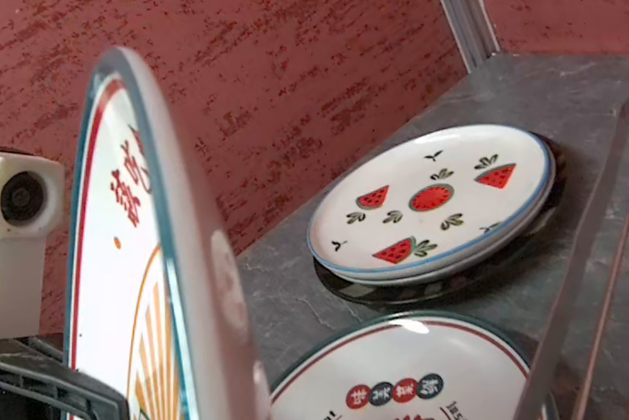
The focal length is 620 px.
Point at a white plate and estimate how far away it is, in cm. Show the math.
Position in the image: (452, 188)
Endpoints: (316, 257), (543, 143)
Size in the image = √((543 - 316)² + (257 - 143)²) = 254 px
Real size ≈ 20.5 cm
Depth = focal length · real size / size in the image = 620 · 20.5 / 254 = 50.0 cm
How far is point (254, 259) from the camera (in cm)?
67.6
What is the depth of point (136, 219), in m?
0.17
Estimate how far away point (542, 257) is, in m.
0.46
